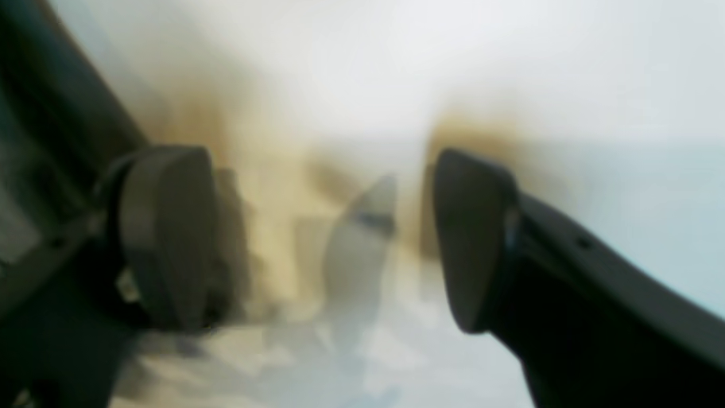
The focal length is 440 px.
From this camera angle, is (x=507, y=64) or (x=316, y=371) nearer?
(x=507, y=64)

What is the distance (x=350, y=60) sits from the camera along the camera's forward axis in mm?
140

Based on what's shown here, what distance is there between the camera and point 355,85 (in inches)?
5.62

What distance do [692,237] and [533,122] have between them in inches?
3.06

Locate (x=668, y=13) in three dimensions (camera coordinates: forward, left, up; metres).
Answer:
(0.137, -0.088, 0.055)

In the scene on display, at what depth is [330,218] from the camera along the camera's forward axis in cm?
16.1

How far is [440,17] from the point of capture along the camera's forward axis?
136 mm

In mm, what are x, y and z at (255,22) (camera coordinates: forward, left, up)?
(133, 33, 56)

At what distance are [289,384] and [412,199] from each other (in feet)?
0.367

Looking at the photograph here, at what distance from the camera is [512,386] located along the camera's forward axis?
0.205 m

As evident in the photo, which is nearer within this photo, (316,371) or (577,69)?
(577,69)

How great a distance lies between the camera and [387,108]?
14.6 centimetres

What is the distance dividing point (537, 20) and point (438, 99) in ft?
0.117

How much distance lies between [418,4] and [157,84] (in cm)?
8.6

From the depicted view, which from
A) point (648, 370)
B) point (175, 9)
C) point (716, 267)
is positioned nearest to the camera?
point (648, 370)

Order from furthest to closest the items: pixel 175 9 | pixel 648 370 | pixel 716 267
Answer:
1. pixel 716 267
2. pixel 175 9
3. pixel 648 370

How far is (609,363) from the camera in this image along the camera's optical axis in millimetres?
65

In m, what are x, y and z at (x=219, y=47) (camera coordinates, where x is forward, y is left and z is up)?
(0.135, 0.046, 0.050)

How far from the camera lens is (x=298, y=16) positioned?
0.133 metres

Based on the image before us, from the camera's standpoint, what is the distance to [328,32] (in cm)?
13.6

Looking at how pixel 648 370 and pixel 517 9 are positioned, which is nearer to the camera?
pixel 648 370

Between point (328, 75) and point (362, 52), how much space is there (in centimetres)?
1.3

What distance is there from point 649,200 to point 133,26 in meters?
0.184
